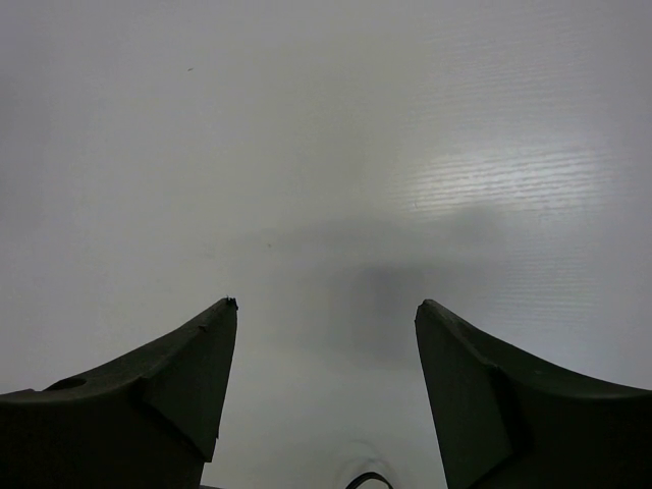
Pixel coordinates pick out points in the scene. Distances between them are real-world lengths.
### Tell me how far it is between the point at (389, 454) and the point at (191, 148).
12.5 inches

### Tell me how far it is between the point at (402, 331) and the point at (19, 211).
17.3 inches

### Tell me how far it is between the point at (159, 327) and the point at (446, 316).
13.6 inches

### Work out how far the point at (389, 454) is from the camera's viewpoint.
12.9 inches

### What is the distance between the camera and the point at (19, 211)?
17.5 inches

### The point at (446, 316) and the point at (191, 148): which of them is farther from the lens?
The point at (191, 148)

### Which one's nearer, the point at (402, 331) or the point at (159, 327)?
The point at (402, 331)

